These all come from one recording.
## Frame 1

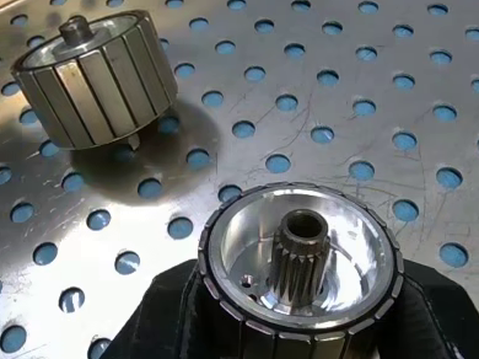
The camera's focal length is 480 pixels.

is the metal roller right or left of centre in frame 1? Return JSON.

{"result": "left"}

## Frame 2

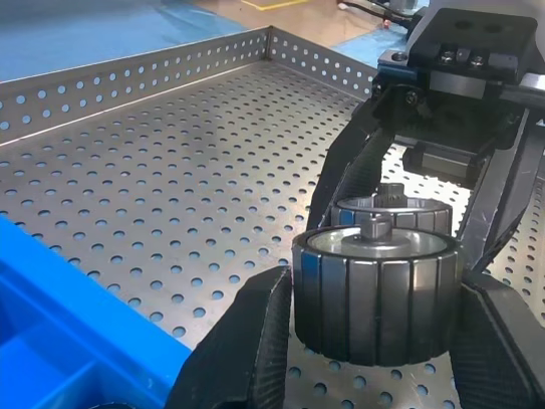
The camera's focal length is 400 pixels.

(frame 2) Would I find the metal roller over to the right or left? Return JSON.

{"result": "right"}

